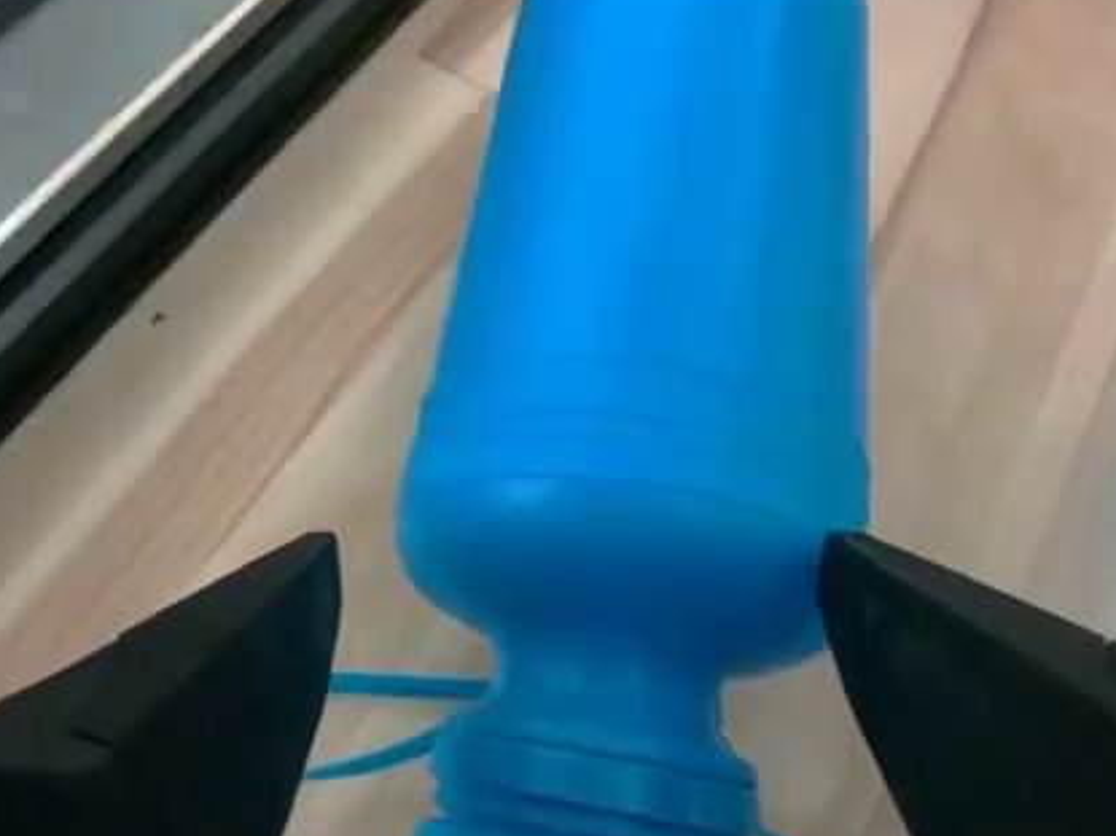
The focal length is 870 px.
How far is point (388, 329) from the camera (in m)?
0.192
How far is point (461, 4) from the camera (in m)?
0.234
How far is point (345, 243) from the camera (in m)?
0.201
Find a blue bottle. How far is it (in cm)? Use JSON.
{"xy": [635, 474], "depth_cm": 11.0}
